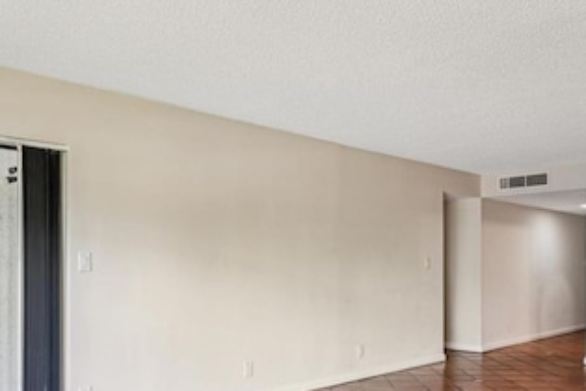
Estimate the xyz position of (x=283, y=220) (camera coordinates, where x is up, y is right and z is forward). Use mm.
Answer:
(-245, -93, 4773)

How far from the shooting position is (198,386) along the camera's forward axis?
399 centimetres

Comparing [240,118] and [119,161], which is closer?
[119,161]

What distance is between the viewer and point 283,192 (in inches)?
189

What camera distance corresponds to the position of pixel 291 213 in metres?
4.84

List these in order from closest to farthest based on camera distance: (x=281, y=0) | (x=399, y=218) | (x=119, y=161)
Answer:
(x=281, y=0)
(x=119, y=161)
(x=399, y=218)

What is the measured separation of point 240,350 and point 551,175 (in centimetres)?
453

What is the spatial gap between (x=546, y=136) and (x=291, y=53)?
125 inches

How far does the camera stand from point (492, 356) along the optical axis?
21.9 feet

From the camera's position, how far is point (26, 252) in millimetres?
3306

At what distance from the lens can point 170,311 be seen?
388 cm

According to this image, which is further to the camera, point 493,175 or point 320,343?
point 493,175

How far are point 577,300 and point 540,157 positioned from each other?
449 cm

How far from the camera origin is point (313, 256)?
196 inches

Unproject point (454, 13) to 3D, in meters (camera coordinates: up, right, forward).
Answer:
(0.85, 0.76, 2.69)

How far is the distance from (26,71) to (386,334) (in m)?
4.20

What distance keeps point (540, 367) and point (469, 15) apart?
478 cm

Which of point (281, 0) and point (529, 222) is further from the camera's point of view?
point (529, 222)

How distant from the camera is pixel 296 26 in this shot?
2.79 meters

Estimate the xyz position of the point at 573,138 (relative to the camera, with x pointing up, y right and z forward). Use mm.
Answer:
(509, 2666, 5298)

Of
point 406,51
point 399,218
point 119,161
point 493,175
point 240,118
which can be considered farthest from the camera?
point 493,175

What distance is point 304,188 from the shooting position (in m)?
4.99

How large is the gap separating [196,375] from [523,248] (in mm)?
5785
